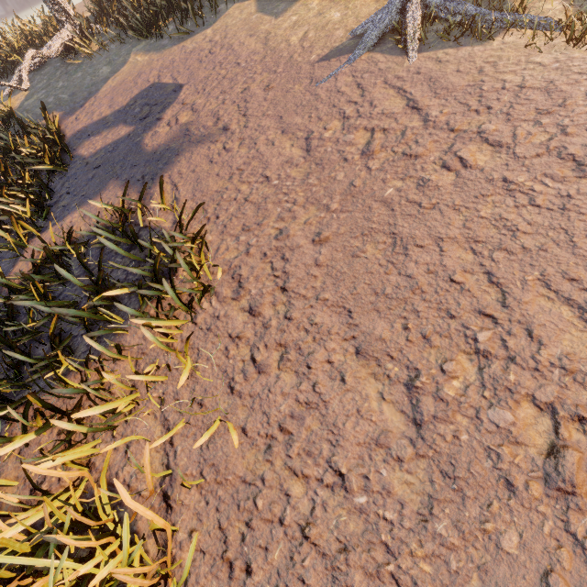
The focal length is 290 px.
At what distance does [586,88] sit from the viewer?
4.49 meters

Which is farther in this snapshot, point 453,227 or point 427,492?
point 453,227

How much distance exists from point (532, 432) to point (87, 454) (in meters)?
4.95

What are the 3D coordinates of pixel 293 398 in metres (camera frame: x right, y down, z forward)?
(0.01, 1.27, 3.54)

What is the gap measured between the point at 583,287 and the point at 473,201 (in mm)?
1673

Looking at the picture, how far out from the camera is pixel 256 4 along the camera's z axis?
9.66m

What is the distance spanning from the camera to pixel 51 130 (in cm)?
964

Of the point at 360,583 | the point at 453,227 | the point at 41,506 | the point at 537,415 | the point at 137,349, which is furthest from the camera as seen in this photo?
the point at 137,349

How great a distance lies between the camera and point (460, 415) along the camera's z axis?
3.01m

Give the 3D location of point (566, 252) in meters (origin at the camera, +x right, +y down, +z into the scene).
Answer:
(3.24, -0.48, 3.49)

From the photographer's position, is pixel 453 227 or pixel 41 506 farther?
pixel 453 227

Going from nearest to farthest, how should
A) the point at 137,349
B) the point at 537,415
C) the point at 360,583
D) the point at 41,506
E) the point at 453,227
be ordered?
the point at 360,583
the point at 537,415
the point at 41,506
the point at 453,227
the point at 137,349

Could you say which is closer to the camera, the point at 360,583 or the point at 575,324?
the point at 360,583

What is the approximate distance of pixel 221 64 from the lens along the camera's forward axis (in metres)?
8.56

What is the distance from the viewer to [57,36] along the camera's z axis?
39.4 feet

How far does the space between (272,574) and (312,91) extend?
8.23m

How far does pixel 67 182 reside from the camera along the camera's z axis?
26.0 ft

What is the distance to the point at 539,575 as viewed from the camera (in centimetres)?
235

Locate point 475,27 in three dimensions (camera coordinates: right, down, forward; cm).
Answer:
(352, -515, 567)

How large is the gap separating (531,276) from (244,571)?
4.44 m

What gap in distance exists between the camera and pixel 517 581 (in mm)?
2367

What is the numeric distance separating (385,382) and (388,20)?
25.6 ft

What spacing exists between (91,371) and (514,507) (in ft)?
16.9
